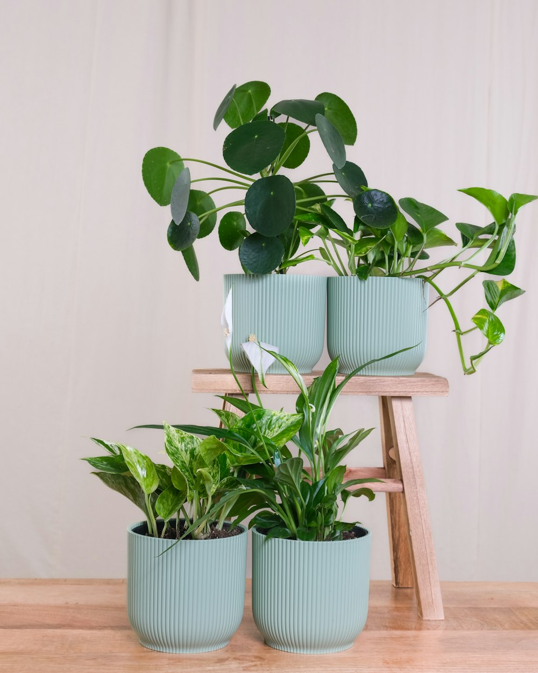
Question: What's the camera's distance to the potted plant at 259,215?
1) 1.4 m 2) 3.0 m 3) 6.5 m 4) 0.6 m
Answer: 1

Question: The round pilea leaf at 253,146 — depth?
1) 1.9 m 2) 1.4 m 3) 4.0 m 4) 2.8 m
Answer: 2

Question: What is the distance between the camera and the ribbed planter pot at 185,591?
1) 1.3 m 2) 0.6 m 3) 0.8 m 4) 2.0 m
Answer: 1

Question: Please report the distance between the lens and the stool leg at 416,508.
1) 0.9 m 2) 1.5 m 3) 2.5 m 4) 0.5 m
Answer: 2

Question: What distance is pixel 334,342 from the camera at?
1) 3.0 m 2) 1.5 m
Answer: 2

